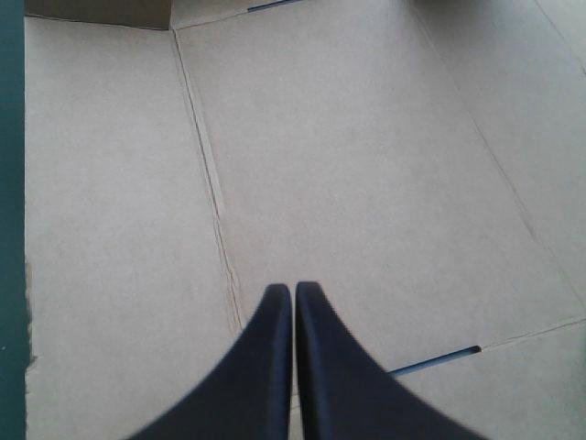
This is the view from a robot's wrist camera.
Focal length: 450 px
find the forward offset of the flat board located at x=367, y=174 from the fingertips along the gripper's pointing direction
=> Roughly 23.2 cm ahead of the tips.
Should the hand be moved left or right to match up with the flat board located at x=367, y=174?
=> The answer is right.
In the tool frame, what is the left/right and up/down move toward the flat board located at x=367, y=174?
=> The gripper should go 6.1 cm right and 3.6 cm down.
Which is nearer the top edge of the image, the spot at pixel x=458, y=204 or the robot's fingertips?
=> The spot at pixel x=458, y=204 is closer to the top edge than the robot's fingertips.
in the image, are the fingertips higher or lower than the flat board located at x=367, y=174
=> In the image, the fingertips appear lower than the flat board located at x=367, y=174.
